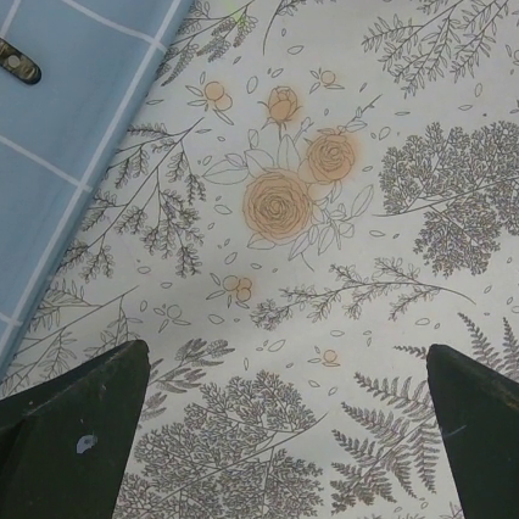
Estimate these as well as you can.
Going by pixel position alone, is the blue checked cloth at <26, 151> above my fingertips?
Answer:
yes
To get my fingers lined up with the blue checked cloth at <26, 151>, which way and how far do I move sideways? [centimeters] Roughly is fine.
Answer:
14 cm left
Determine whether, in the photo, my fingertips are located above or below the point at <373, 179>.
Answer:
below
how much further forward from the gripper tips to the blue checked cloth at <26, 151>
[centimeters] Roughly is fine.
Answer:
14 cm
